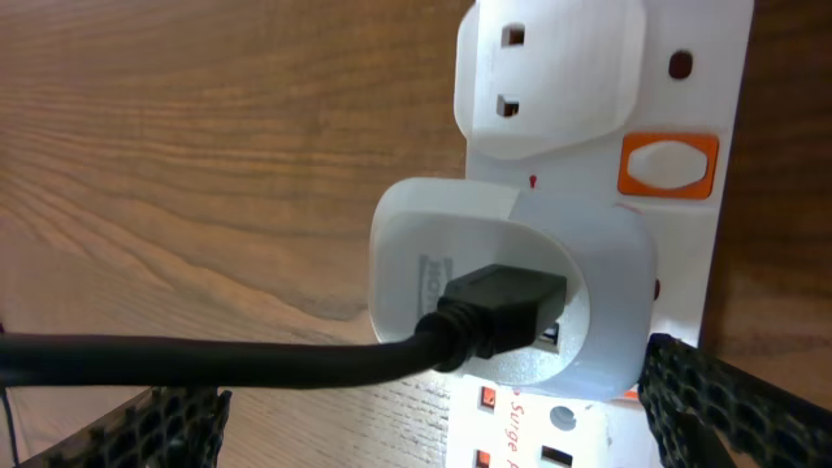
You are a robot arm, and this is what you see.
Input: Along the approach axis only, how far from the fingertips to the white adapter at (455, 226)? Use centimeters. Leave out the unit.
Output: 1.4
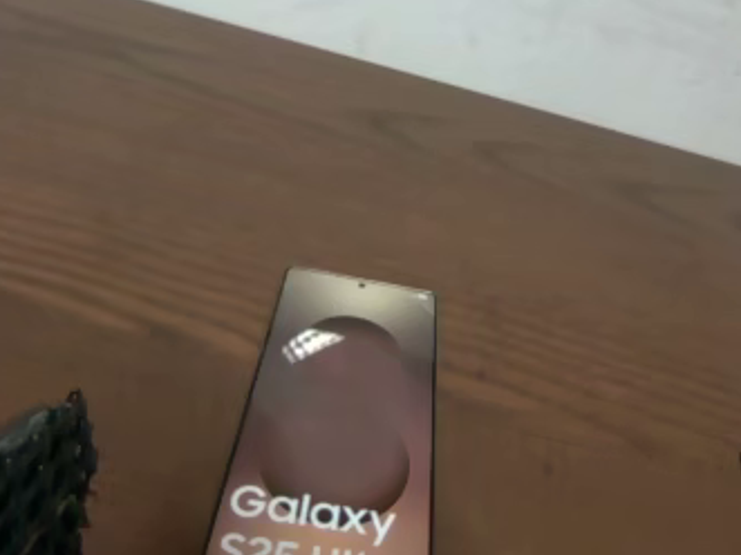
Input: Along the approach axis only, how far from the fingertips to the phone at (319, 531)? Use centimeters. Leave out the unit.
Output: 9.9
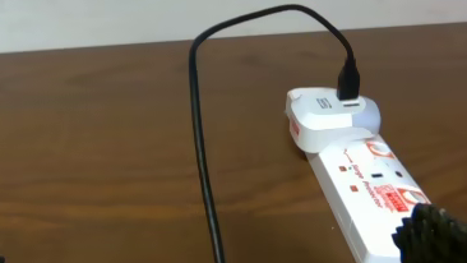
Input: Along the approach axis only, how far from the fingertips to the white adapter? Use centimeters. Leave out the unit.
Output: 17.7
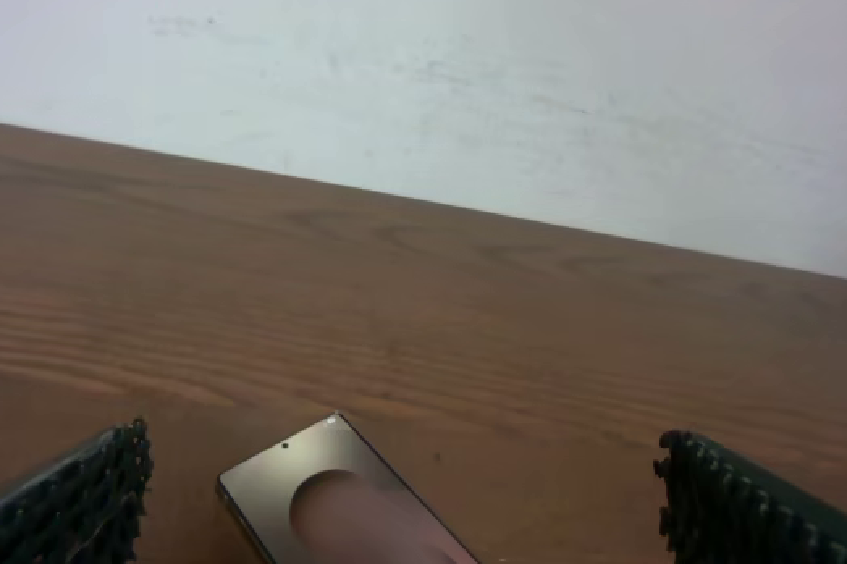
Input: Along the approach axis only, how far from the fingertips to the phone at (325, 506)? Use centimeters. Leave out the unit.
Output: 10.8
